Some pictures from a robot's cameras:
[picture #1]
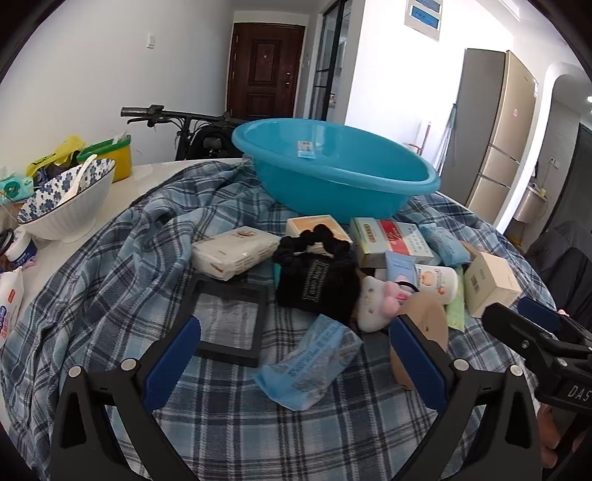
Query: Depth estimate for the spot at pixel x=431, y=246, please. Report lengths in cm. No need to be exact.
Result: 27
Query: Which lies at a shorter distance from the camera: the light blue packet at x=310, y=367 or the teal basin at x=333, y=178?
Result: light blue packet
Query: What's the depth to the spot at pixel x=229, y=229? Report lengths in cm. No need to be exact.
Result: 24
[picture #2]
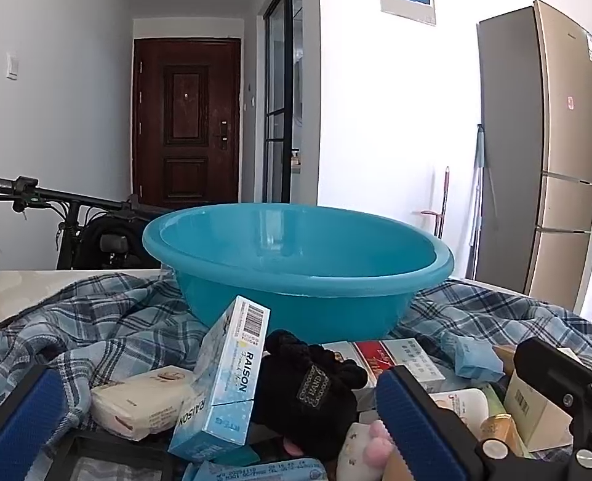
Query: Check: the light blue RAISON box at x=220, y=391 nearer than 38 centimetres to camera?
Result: yes
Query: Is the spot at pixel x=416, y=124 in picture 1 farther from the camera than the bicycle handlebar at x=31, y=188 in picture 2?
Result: yes
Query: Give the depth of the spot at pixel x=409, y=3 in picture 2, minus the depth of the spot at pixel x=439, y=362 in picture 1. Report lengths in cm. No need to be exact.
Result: 150
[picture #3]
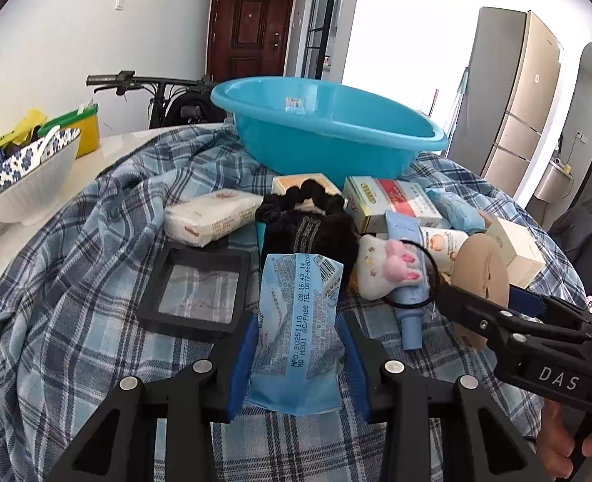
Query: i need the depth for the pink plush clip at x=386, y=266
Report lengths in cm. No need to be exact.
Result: 16
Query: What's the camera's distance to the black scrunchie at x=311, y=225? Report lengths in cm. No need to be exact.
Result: 17
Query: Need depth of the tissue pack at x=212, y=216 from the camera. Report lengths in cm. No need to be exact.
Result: 17
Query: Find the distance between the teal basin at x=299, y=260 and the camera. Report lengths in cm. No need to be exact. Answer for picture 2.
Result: 55
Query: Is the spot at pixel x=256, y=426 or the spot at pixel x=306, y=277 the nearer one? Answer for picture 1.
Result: spot at pixel x=256, y=426
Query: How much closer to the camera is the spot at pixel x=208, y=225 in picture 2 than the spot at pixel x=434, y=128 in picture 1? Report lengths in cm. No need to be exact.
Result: 89
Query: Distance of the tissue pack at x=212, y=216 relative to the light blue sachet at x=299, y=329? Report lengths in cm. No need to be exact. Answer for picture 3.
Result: 11
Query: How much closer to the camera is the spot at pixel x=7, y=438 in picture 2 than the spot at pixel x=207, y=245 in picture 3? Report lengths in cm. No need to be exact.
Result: 13
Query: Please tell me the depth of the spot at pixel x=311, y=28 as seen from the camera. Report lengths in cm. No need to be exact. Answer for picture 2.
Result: 162
